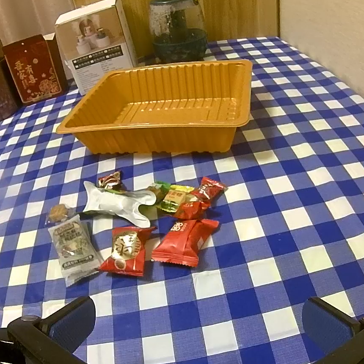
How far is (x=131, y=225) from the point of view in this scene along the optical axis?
365mm

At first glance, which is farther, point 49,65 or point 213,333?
point 49,65

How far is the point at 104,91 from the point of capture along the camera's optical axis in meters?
0.554

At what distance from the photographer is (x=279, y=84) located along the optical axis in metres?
0.576

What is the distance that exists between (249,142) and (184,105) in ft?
0.537

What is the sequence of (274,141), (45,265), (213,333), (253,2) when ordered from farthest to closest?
(253,2)
(274,141)
(45,265)
(213,333)

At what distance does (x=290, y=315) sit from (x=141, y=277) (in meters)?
0.150

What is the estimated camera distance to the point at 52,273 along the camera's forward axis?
0.332 meters

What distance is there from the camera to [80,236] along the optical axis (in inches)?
13.53

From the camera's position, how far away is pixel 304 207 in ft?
1.125

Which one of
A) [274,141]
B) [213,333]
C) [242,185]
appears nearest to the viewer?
[213,333]

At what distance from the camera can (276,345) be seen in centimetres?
23.3

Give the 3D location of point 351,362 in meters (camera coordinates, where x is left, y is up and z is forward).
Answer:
(-0.040, -0.041, 0.058)

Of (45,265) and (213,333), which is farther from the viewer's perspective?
(45,265)

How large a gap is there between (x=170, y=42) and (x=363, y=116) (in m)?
0.434

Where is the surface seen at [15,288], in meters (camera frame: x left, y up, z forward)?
(0.199, -0.119, 0.322)

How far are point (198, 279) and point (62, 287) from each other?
0.493ft

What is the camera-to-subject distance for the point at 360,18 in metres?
0.444

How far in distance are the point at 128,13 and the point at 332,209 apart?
66.1 centimetres

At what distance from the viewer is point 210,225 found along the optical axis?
0.334 metres

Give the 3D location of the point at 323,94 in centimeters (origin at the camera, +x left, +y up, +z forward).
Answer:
(-25.5, 16.8, 53.0)

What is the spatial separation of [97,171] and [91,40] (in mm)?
328
